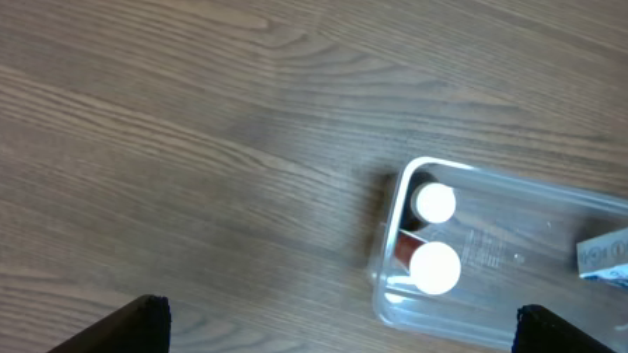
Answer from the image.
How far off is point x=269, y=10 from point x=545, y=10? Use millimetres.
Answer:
286 mm
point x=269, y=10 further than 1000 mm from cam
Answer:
no
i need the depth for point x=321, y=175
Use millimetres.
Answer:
435 mm
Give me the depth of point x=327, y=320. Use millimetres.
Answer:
432 mm
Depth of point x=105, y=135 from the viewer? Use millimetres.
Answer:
424 mm
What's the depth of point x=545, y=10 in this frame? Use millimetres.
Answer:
454 mm
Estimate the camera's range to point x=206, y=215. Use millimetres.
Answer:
428 mm
